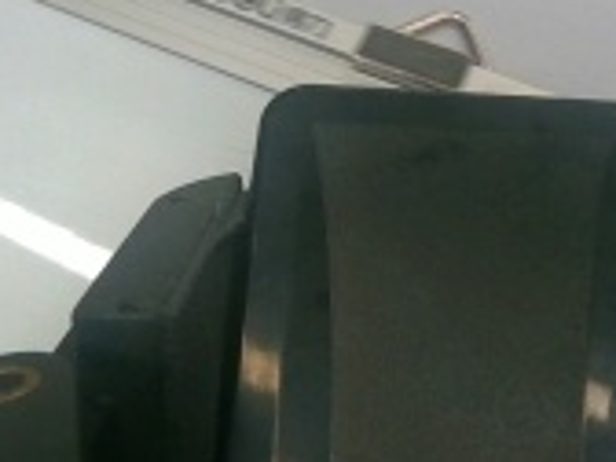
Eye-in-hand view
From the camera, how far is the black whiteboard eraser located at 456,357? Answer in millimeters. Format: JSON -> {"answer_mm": 77}
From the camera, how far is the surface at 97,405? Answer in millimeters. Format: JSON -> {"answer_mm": 72}
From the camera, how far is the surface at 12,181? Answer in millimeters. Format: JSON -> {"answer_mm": 132}
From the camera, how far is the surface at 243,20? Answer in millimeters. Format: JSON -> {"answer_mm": 138}
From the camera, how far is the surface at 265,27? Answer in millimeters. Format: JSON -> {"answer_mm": 137}
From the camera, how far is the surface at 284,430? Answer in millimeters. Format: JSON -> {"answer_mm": 76}
